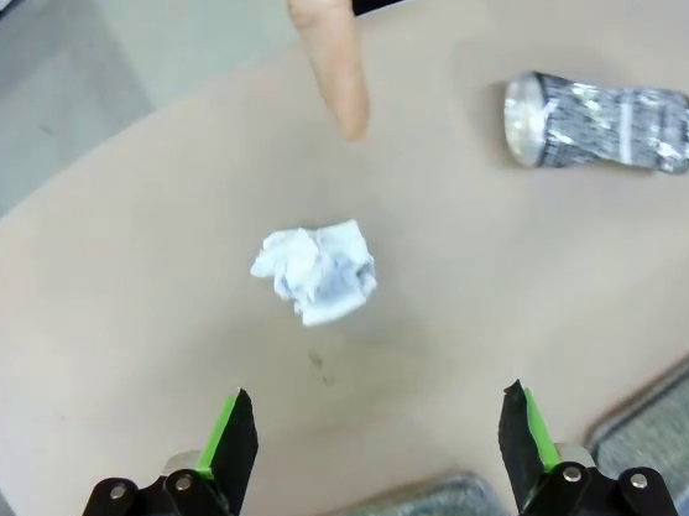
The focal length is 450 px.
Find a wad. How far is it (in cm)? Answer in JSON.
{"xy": [316, 272], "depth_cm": 22.3}
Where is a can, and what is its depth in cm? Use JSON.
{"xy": [601, 123], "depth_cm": 18.6}
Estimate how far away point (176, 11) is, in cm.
106.4
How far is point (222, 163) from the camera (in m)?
0.240
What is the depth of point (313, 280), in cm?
22.3
